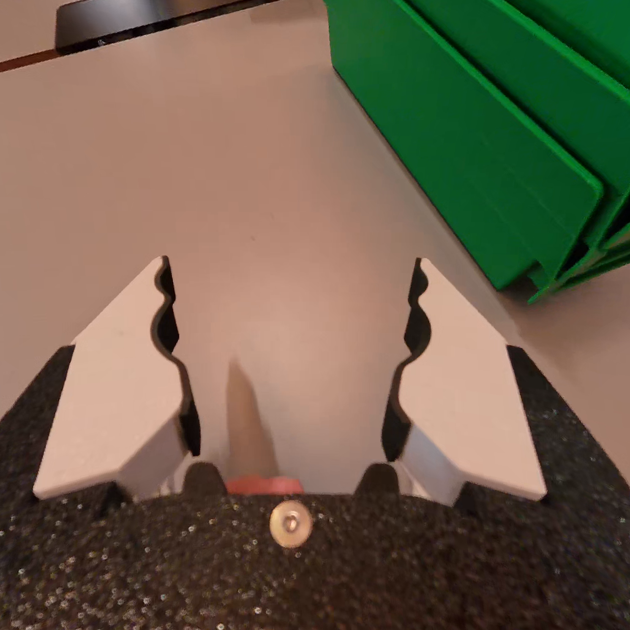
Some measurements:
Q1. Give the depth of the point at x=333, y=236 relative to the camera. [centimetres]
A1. 24

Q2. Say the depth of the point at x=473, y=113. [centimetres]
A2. 17

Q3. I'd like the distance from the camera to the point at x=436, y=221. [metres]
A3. 0.24

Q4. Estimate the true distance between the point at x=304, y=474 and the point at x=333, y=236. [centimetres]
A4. 15

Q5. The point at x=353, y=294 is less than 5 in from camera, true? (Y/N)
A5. N.

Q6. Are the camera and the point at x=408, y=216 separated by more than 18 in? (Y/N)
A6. N.

